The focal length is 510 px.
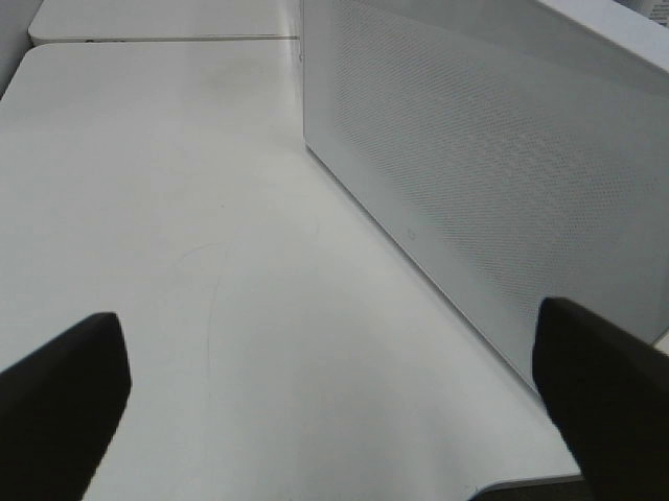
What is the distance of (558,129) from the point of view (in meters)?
0.273

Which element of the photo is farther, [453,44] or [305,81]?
[305,81]

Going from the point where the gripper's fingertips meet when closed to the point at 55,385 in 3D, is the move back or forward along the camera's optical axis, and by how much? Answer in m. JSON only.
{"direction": "back", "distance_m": 0.028}

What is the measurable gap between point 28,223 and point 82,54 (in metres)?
0.294

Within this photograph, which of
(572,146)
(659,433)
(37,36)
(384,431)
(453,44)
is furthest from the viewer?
(37,36)

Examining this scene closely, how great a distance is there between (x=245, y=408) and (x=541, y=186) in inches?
9.84

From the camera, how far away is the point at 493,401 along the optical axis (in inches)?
15.00

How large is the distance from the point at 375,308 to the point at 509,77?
21.7cm

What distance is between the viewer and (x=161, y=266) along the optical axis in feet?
1.483

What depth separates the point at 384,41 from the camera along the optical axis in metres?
0.369

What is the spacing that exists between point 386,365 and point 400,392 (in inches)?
0.91

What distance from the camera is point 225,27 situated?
72.8cm

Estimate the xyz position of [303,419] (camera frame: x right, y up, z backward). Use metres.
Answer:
(-0.020, -0.136, -0.368)

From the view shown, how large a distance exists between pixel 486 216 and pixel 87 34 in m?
0.613

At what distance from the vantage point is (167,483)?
1.107 ft

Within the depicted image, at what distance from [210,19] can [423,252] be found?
19.96 inches

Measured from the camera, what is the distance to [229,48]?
2.276 ft

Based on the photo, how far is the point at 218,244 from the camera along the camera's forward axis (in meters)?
0.470

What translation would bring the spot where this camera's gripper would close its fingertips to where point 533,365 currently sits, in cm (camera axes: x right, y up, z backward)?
(4.8, -0.1, -0.4)

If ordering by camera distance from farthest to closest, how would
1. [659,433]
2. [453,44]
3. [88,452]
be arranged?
[453,44]
[88,452]
[659,433]

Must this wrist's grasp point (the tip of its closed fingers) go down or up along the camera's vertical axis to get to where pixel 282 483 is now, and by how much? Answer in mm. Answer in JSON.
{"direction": "down", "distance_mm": 136}

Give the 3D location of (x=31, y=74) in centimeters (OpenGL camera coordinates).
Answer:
(-36.8, 18.8, -63.8)

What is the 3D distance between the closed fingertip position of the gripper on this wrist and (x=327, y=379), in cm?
28.0

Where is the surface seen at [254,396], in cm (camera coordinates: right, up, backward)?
(-5.7, -12.3, -37.8)

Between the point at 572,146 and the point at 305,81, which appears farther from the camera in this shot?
the point at 305,81

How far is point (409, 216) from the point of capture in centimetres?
43.7

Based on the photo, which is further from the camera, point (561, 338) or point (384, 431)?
point (384, 431)
